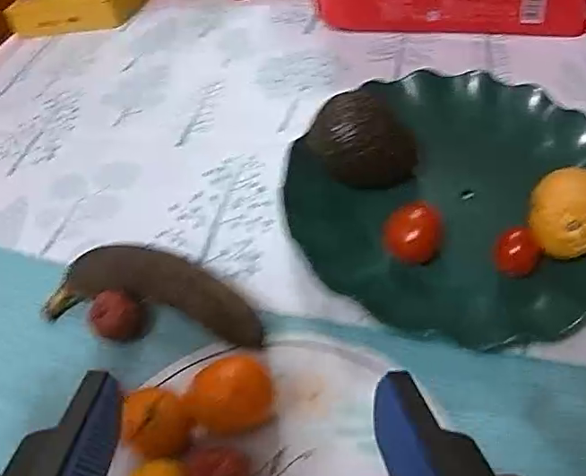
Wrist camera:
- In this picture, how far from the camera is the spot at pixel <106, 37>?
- 59.6 centimeters.
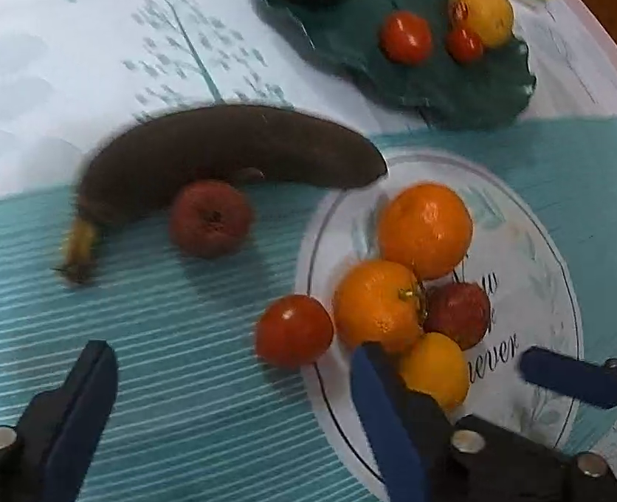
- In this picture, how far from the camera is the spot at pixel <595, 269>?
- 28.9 centimeters.
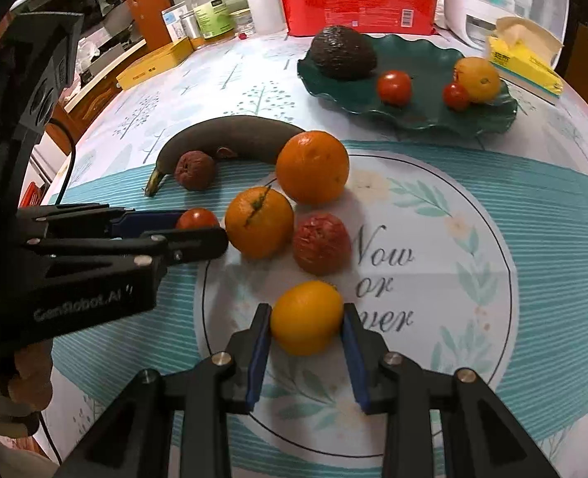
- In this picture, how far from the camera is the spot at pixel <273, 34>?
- 39.0 centimeters.
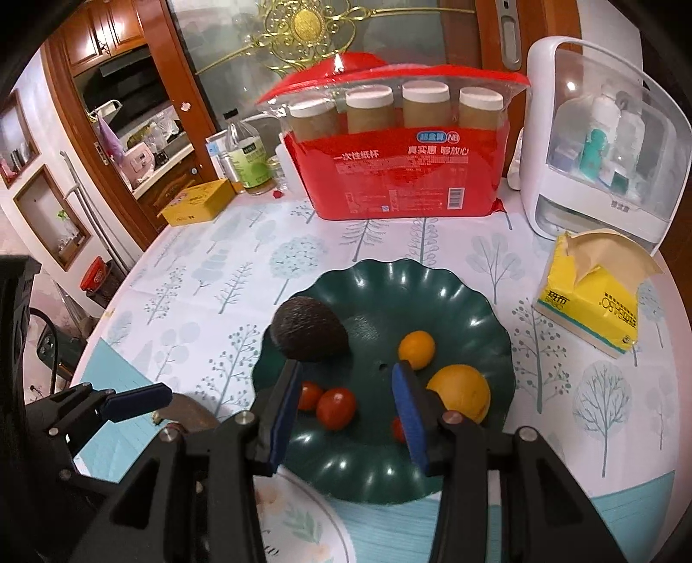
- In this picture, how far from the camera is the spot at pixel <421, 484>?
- 15.7 centimeters.
